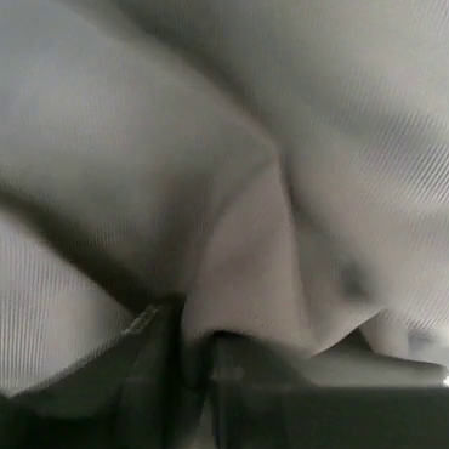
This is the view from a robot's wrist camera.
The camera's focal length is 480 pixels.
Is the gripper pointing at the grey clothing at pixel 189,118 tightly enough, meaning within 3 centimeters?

no

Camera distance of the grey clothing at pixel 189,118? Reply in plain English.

From the viewpoint of this photo, the grey clothing at pixel 189,118 is 11.5 centimeters away.

